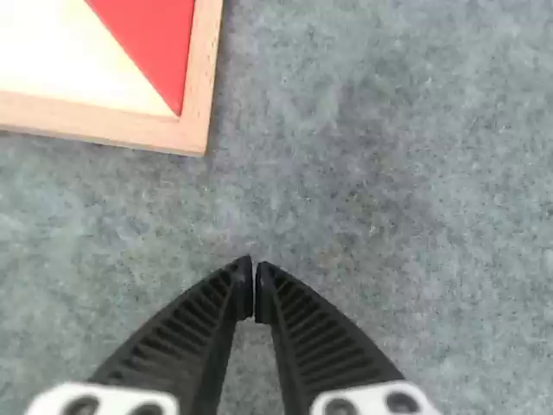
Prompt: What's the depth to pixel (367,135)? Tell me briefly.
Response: Depth: 6.2 inches.

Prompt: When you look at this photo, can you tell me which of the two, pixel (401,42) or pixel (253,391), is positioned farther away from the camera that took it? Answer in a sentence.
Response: The more distant is pixel (401,42).

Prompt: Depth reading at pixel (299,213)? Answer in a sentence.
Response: The camera is 5.8 inches from pixel (299,213).

